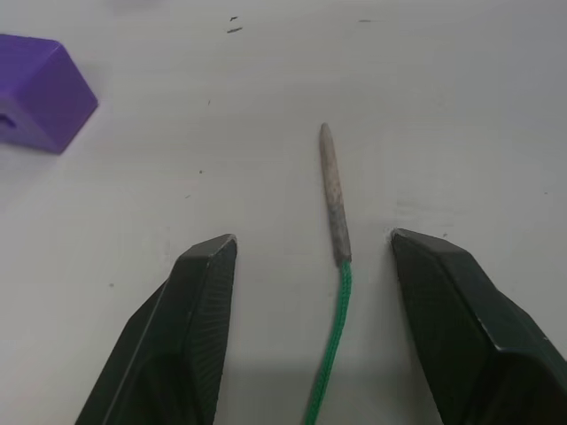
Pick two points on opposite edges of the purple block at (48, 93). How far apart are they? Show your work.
Real size ≈ 3.9 cm
Edges: (48, 40), (48, 150)
Apparent size = 150 - 40 = 110 px
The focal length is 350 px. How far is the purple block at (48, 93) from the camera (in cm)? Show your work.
Depth = focal length * real size / apparent size = 350 * 3.9 / 110 = 12.4 cm
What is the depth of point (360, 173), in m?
0.11
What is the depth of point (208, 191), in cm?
11.5
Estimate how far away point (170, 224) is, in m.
0.11
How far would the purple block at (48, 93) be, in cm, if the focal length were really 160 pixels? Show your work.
Depth = focal length * real size / apparent size = 160 * 3.9 / 110 = 5.7 cm
